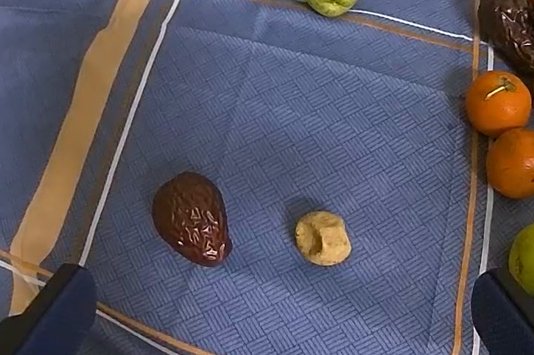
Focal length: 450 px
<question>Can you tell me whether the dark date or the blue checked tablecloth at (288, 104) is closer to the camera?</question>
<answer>The dark date</answer>
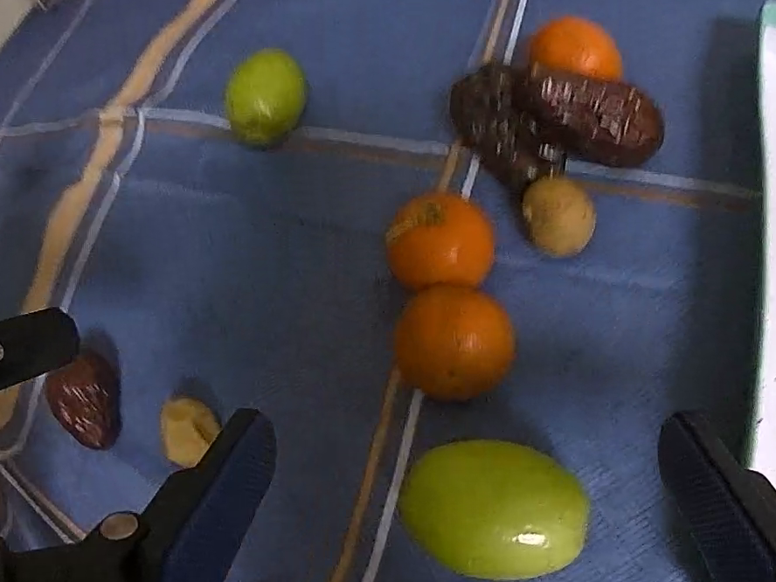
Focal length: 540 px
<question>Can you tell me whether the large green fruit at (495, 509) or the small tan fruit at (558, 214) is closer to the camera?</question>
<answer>The large green fruit</answer>
